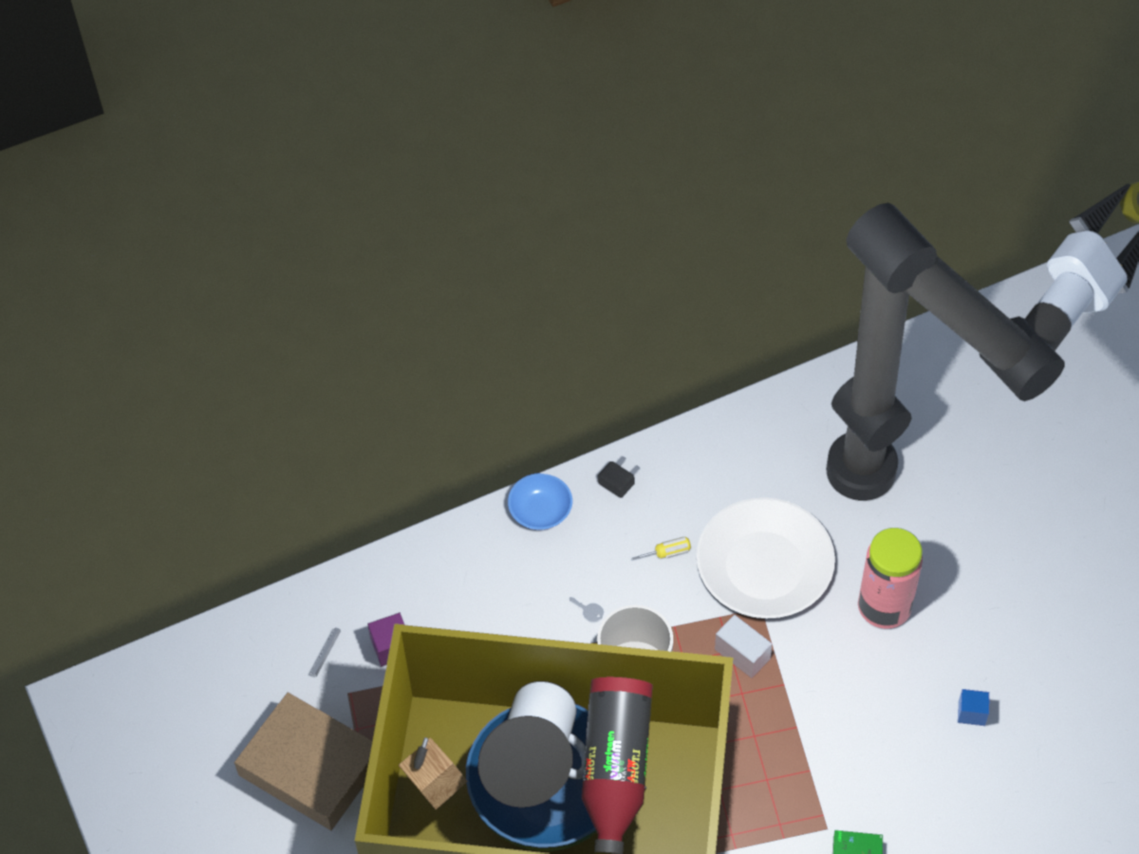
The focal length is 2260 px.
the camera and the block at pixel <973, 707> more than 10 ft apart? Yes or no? No.
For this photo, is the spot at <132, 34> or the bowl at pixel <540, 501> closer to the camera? The bowl at pixel <540, 501>.
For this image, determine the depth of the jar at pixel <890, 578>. ~8.5 ft.
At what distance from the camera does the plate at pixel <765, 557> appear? ~9.0 ft.
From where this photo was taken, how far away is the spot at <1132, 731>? ~8.6 ft.
